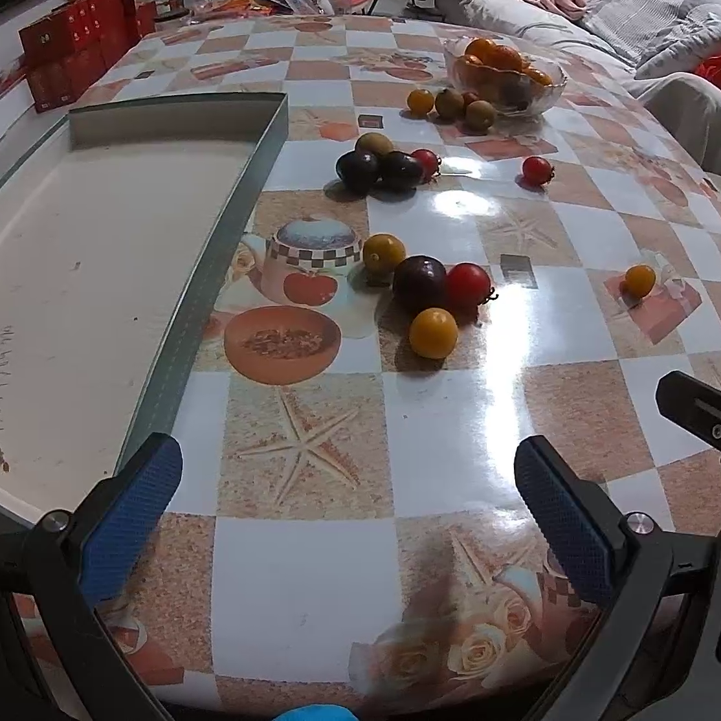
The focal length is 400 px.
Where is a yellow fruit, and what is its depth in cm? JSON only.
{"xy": [433, 331], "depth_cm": 16.6}
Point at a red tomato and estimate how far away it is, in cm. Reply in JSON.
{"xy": [469, 284], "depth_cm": 18.2}
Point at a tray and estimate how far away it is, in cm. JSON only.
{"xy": [48, 342], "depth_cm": 16.4}
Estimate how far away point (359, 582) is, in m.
0.120
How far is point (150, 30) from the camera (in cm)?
209.4
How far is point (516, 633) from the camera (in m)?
0.105
